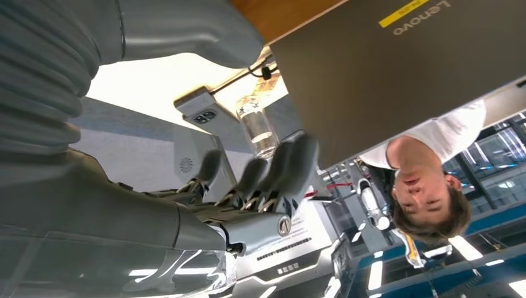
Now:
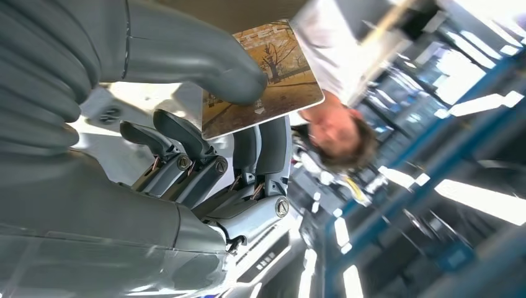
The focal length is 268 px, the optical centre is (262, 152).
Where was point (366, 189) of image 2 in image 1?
[425, 253]
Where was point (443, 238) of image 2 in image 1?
out of view
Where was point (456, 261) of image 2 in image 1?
out of view
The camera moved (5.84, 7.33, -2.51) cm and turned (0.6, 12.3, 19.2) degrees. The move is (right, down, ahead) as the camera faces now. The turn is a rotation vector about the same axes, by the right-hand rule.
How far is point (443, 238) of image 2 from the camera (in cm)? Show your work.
In image 1: out of view, so can't triangulate
Depth by eye ≈ 186.8 cm
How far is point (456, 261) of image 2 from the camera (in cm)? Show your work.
In image 1: out of view, so can't triangulate
Depth by eye ≈ 179.5 cm
